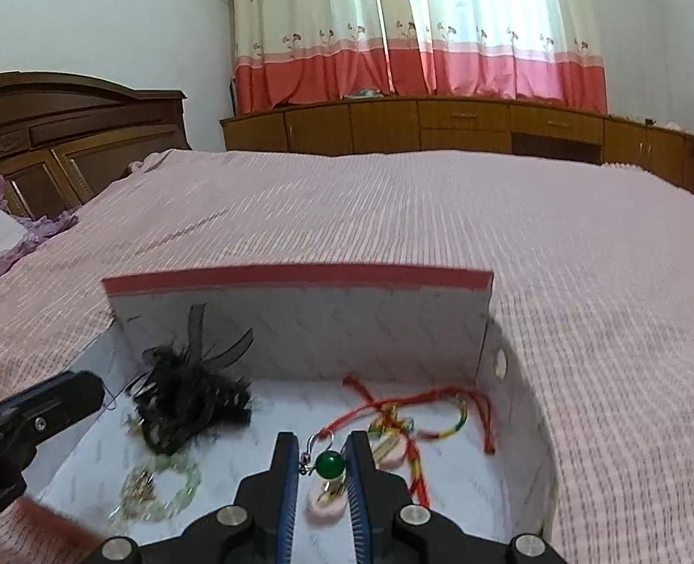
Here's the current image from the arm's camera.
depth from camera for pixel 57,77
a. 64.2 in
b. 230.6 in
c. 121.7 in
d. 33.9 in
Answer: d
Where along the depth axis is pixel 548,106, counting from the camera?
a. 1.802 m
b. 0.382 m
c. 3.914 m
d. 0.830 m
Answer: a
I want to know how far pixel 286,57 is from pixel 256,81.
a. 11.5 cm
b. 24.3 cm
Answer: b
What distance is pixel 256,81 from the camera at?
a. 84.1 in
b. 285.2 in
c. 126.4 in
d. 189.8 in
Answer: a
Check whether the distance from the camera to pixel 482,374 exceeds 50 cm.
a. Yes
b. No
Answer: b
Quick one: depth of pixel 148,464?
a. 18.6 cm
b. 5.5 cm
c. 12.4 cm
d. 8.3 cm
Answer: a
